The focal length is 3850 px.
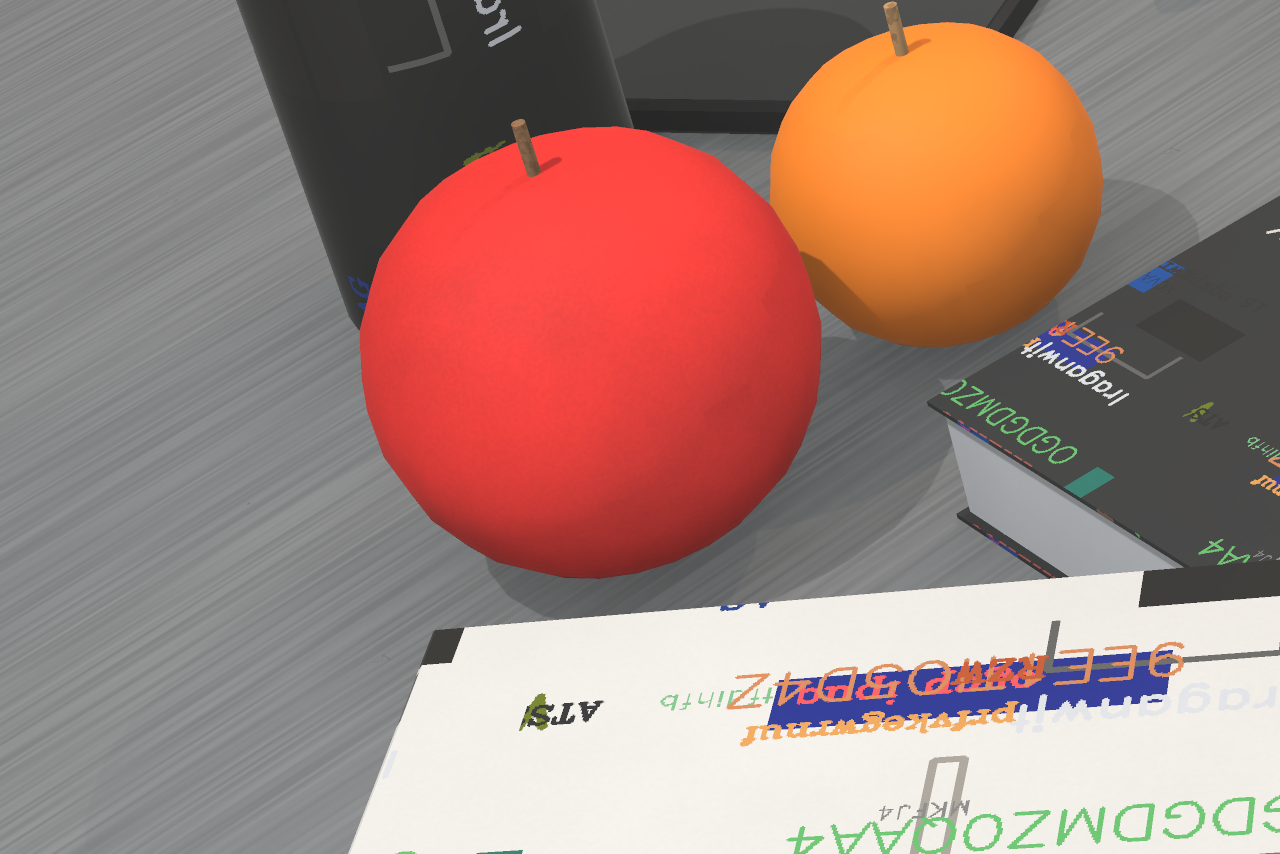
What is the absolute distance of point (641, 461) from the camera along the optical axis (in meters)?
0.65

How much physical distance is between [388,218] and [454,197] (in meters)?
0.08

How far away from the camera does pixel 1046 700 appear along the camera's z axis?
1.695ft

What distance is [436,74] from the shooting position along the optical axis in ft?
2.38

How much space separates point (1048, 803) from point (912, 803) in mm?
19

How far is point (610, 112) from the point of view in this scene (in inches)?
29.79

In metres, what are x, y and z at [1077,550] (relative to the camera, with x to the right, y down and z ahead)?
(0.074, 0.021, 0.650)

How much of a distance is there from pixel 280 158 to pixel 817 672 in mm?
356

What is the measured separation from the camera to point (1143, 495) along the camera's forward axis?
0.63 meters

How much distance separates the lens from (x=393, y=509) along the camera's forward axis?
73.2cm

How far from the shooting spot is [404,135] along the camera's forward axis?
734 mm

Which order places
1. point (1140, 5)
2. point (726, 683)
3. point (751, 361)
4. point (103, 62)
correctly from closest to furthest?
1. point (726, 683)
2. point (751, 361)
3. point (1140, 5)
4. point (103, 62)

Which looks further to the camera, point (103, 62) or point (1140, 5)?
point (103, 62)

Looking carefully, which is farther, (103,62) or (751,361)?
(103,62)

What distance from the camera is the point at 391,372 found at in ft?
2.18

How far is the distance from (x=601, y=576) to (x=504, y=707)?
0.441 ft

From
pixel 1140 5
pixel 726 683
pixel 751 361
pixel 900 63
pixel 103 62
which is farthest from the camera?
pixel 103 62

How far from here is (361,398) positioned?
0.77m

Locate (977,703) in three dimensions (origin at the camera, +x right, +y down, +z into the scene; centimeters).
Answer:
(4.6, 3.7, 52.0)

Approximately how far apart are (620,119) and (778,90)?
6.0cm

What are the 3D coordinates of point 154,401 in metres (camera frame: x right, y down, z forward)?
(-0.099, -0.005, 0.788)

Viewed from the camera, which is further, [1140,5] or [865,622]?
[1140,5]

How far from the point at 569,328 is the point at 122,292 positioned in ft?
0.69
